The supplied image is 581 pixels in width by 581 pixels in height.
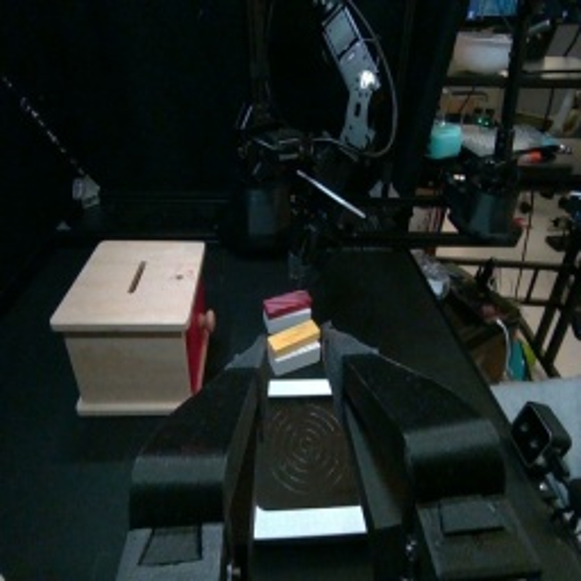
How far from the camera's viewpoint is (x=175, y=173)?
2.906 ft

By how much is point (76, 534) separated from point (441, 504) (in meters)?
0.370

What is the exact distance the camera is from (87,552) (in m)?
0.317

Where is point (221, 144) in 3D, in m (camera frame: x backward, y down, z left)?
(-0.862, -0.272, 0.171)

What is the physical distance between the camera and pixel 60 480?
36.2cm

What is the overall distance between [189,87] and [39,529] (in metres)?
0.707

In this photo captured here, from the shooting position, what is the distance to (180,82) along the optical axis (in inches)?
31.68

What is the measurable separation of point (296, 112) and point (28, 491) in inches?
29.52

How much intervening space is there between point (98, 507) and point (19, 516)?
0.234ft

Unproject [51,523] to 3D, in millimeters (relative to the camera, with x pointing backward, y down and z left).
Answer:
(-332, 163, 227)

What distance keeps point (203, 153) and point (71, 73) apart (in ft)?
1.003

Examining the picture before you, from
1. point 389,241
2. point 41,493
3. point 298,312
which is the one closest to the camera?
point 41,493

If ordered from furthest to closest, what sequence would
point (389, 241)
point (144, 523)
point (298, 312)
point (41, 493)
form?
1. point (389, 241)
2. point (298, 312)
3. point (41, 493)
4. point (144, 523)

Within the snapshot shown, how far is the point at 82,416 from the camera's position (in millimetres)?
417

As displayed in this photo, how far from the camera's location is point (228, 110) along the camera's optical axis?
2.728ft

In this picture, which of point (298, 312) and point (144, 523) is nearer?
point (144, 523)

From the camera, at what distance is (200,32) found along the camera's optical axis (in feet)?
2.517

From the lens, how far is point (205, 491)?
70mm

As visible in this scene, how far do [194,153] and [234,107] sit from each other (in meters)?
0.132

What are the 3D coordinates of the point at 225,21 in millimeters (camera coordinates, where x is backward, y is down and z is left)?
(-760, -439, 142)

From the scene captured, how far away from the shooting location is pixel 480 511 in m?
0.071

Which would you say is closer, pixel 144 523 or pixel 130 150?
pixel 144 523

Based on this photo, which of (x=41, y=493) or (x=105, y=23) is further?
(x=105, y=23)
